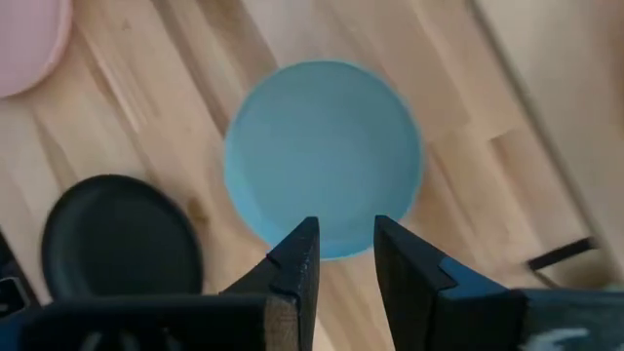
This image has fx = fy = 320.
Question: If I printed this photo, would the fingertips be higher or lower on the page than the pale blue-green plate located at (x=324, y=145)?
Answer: lower

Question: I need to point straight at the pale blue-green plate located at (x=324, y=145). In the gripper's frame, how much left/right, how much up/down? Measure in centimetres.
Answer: left 0.5, down 2.5

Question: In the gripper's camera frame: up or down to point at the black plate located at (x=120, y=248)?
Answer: down

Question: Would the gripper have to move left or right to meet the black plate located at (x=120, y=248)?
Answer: left

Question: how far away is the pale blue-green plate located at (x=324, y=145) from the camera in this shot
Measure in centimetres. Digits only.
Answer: 31.1

